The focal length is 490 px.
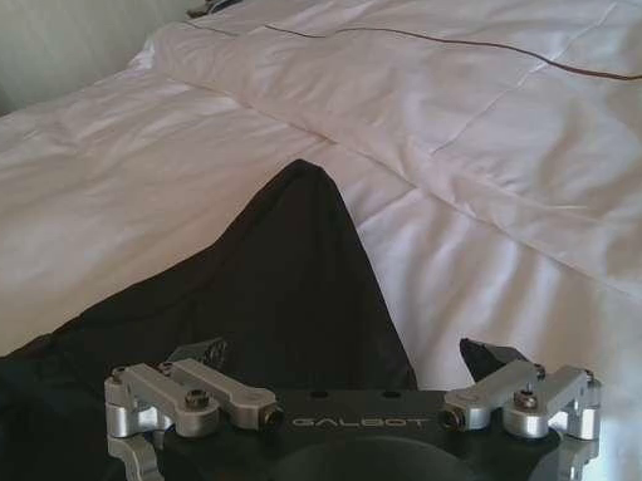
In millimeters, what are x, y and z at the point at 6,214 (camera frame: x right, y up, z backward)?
(-459, 39, -712)

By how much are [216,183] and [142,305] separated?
0.713ft

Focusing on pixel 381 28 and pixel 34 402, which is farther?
pixel 381 28

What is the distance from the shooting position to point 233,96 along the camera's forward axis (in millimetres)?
865

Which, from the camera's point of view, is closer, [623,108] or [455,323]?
[455,323]

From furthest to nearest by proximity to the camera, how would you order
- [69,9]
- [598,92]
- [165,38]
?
[69,9], [165,38], [598,92]

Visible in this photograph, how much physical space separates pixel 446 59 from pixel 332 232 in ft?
1.003

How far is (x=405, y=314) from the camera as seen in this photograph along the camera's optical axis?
35.1cm

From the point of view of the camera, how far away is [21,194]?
78.0 cm

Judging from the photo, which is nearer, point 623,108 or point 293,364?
point 293,364

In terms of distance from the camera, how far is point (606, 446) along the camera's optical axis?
0.233m

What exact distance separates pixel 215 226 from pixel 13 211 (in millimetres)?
400

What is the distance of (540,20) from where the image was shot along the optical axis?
553mm

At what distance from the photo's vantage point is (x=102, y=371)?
0.355 metres

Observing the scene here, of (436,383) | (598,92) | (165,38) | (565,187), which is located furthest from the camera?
(165,38)

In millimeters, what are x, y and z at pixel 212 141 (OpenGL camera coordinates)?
(-158, 145, -716)

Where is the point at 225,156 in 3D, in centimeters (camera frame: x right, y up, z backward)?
(-12.8, 11.3, -65.6)

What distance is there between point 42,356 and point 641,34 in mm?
605

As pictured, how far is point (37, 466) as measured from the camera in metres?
0.314

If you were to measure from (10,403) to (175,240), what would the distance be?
0.216 metres

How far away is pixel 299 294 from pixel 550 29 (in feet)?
1.364

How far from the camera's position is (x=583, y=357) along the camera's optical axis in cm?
27.6

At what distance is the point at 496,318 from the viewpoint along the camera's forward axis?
1.048 ft
